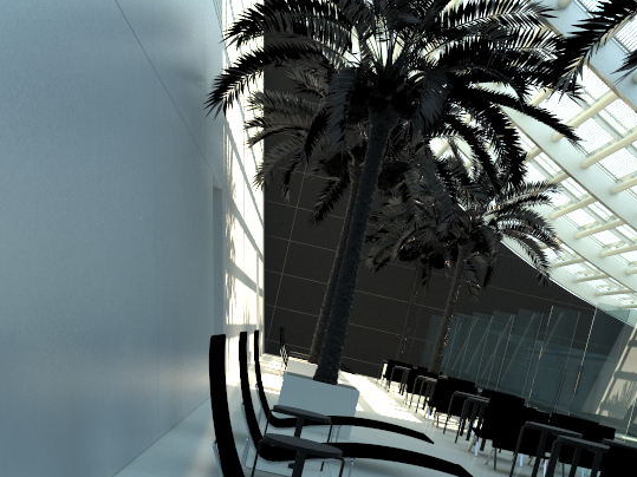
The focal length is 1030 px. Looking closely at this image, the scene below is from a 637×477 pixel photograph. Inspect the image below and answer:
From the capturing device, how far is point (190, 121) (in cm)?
1267

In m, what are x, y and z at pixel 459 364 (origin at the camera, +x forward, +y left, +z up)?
(30.08, -4.11, -3.65)

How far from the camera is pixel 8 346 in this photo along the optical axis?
4.52 m

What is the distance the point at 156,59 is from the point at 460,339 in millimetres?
21641

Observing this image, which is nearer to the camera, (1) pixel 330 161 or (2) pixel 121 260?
(2) pixel 121 260

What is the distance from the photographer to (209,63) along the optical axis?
15490 millimetres

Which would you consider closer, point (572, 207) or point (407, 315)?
point (572, 207)

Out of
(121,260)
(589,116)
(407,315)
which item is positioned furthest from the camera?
(407,315)

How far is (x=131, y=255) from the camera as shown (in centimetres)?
800

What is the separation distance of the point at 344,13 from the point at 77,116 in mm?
7497

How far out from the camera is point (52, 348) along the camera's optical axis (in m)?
5.33

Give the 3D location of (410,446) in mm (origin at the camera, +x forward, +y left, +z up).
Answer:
(14039, -1283, -2854)

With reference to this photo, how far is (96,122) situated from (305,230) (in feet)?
104

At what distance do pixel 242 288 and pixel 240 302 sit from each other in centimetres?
105

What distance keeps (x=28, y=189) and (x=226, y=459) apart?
168cm

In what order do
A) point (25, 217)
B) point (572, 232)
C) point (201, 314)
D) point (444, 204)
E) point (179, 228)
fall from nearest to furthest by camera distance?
point (25, 217) < point (179, 228) < point (201, 314) < point (444, 204) < point (572, 232)

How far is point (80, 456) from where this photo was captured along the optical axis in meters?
5.91

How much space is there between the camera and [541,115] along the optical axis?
14083mm

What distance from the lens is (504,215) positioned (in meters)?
27.3

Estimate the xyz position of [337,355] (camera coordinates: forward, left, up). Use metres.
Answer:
(13.63, -0.25, -1.54)

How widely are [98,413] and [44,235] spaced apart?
5.43ft

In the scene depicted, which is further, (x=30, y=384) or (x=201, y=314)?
(x=201, y=314)

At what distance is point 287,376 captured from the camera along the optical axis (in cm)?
1309
